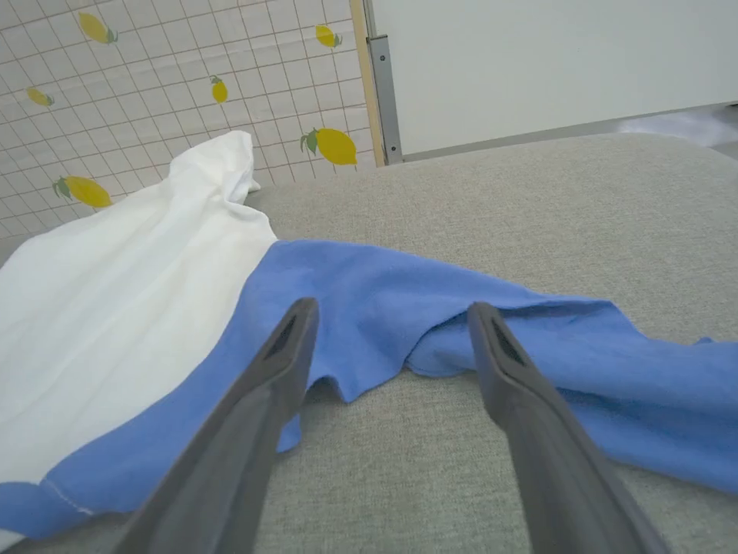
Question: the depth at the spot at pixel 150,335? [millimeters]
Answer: 213 mm

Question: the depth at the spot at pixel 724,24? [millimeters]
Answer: 881 mm

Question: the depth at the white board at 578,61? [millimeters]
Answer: 930 mm

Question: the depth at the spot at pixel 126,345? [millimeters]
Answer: 213 mm

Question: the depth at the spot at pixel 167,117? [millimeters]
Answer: 794 mm

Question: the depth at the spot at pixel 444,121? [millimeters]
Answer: 1012 mm

